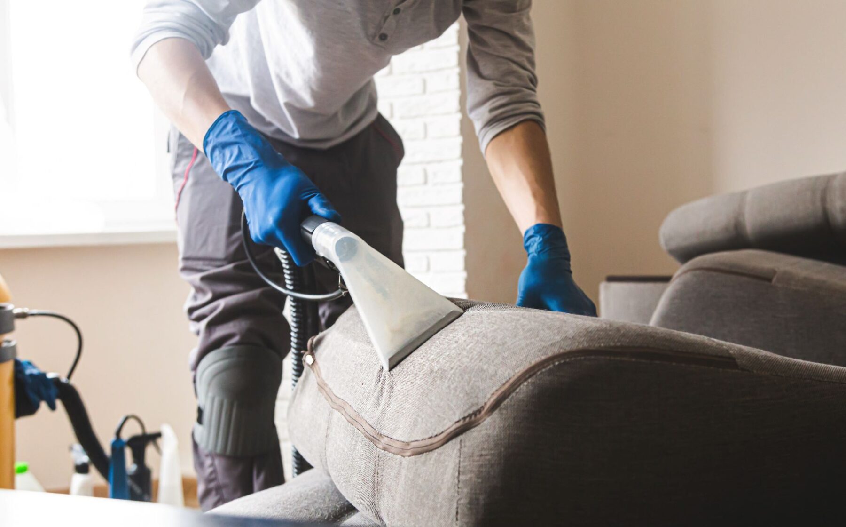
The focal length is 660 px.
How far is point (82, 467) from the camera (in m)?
1.903
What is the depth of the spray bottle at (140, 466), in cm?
191.2
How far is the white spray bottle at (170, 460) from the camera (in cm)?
216.6
